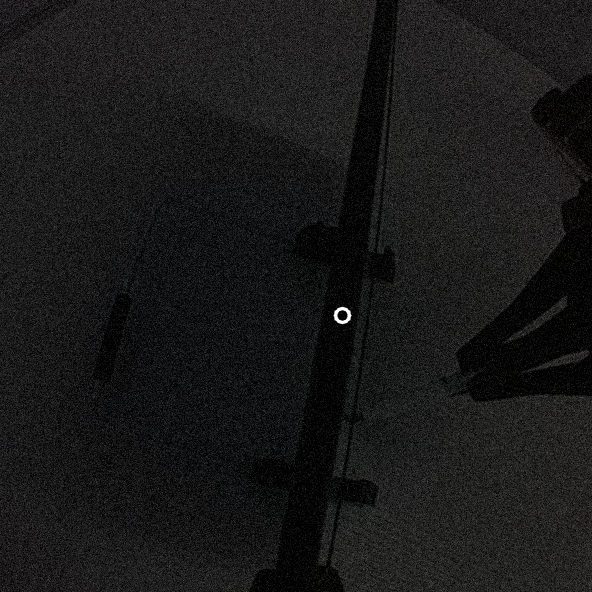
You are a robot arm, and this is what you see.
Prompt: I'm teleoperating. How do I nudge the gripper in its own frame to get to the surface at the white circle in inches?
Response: right: 0.2, then up: 2.2, then forward: 0.4

